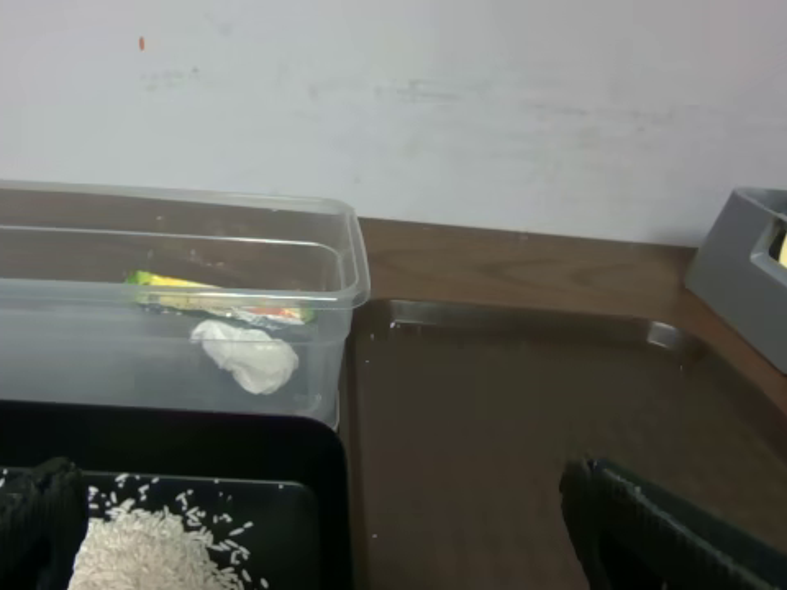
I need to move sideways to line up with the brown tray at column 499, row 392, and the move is 12 cm right.
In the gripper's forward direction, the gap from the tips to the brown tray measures 23 cm.
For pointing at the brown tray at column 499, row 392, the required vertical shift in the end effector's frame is down.
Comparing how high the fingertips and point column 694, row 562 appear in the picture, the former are higher.
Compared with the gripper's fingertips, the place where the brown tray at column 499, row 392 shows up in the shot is higher.
